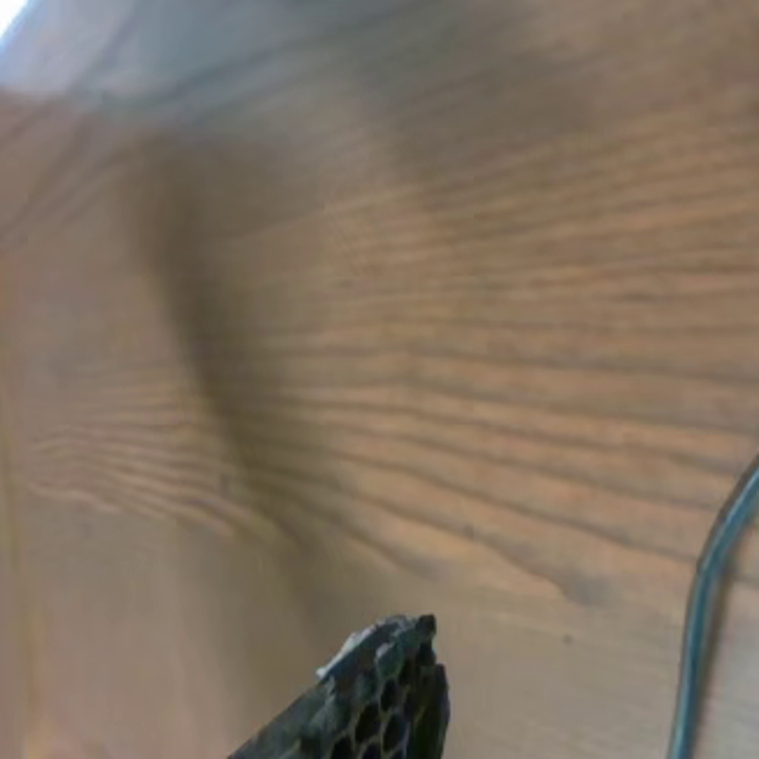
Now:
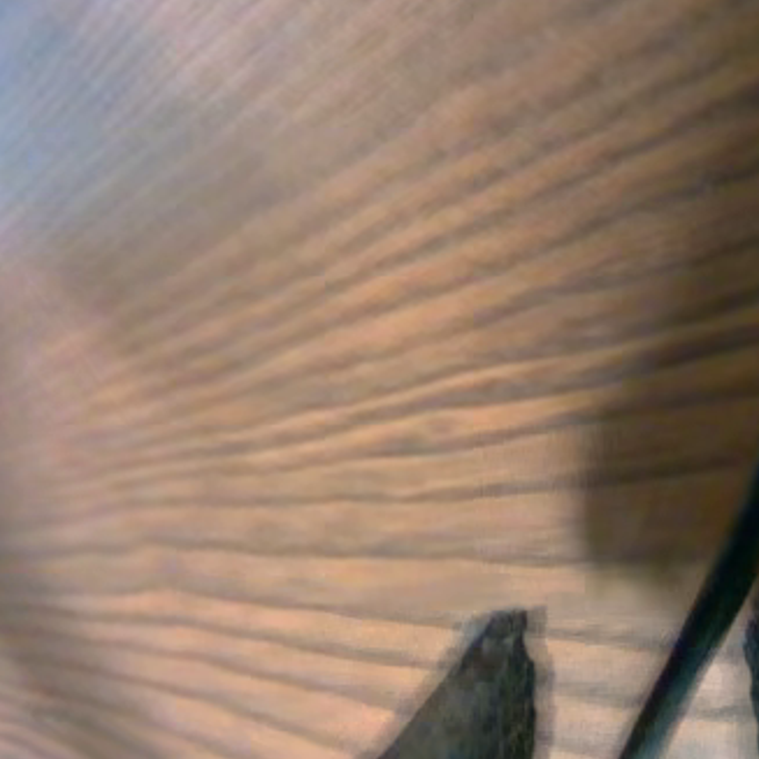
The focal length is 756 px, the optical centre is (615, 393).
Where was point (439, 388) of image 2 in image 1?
[673, 260]
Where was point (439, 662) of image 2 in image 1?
[617, 446]
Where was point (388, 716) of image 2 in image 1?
[564, 484]
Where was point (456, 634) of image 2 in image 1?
[635, 426]
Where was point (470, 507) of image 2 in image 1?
[671, 339]
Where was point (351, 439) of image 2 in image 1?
[596, 288]
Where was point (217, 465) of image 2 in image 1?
[478, 297]
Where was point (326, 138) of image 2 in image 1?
[640, 94]
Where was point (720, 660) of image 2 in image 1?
out of view
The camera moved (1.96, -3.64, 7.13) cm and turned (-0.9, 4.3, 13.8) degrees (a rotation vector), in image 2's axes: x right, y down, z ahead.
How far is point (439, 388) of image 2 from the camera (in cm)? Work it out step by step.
Match in image 1: (673, 260)
Lens distortion: small
Corrected for the turn = (673, 260) rotated by (0.9, -4.3, -13.8) degrees = (582, 245)
Disparity in x = 582 − 439 = 143 px
Pixels from centre = 582 − 615 = -33 px
Depth = (focal length × move right − pixels from centre × move ahead) / disparity = (756 × 1.96 − (-33) × 7.13) / 143 = (1481.76 − (-235.29)) / 143 = 1717.05 / 143 = 12.0 cm
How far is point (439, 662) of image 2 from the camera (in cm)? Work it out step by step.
Match in image 1: (617, 446)
Lens distortion: small
Corrected for the turn = (617, 446) rotated by (0.9, -4.3, -13.8) degrees = (572, 439)
Disparity in y = 439 − 662 = -223 px
Pixels from centre = 439 − 393 = 46 px
Depth = (focal length × move down − pixels from centre × move ahead) / disparity = (756 × (-3.64) − 46 × 7.13) / (-223) = (-2751.84 − 327.98) / (-223) = -3079.82 / (-223) = 13.8 cm
